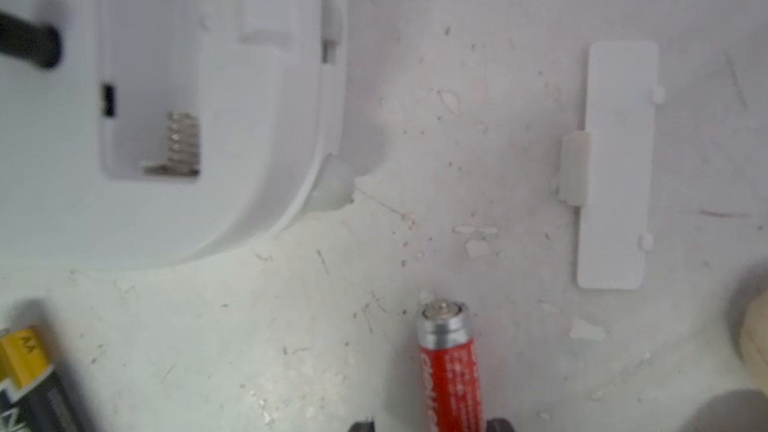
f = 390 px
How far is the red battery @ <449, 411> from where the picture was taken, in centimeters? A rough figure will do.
The red battery @ <449, 411> sits about 9 cm away.

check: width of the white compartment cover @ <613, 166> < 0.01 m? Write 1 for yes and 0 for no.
0

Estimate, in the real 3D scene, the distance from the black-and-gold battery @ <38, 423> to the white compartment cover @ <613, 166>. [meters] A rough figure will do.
About 0.16 m.

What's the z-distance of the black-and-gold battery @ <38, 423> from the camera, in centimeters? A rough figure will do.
About 10 cm from the camera.

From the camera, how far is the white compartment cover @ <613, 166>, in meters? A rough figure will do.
Looks like 0.10 m.

